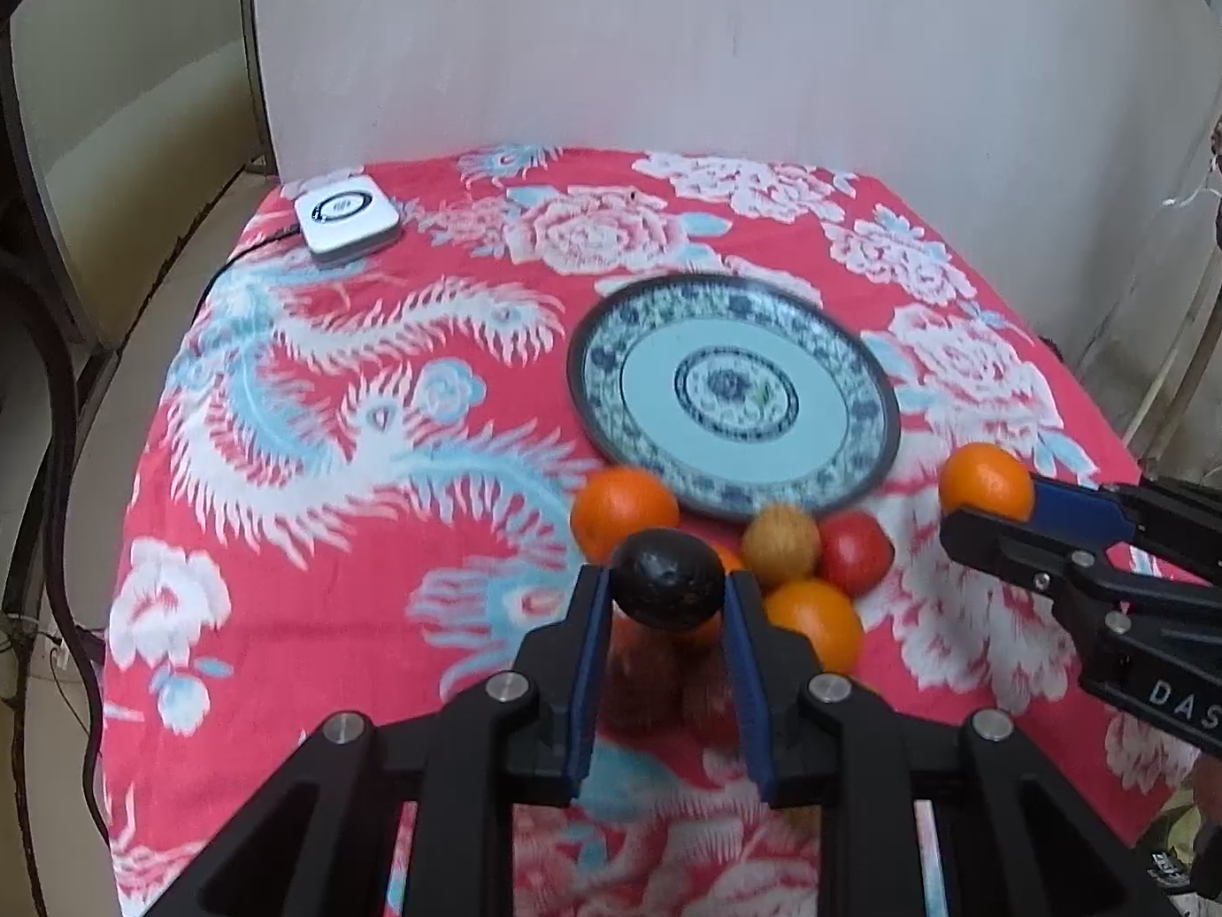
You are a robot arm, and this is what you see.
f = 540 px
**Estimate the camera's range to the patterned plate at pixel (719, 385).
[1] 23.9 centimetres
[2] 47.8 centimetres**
1

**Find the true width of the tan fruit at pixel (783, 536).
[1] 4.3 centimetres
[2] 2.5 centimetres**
2

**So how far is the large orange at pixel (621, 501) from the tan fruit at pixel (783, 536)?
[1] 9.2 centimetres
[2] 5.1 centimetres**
2

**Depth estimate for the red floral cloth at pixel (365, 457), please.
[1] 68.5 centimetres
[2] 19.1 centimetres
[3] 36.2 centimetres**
2

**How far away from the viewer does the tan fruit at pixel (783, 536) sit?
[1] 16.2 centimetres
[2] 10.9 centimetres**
1

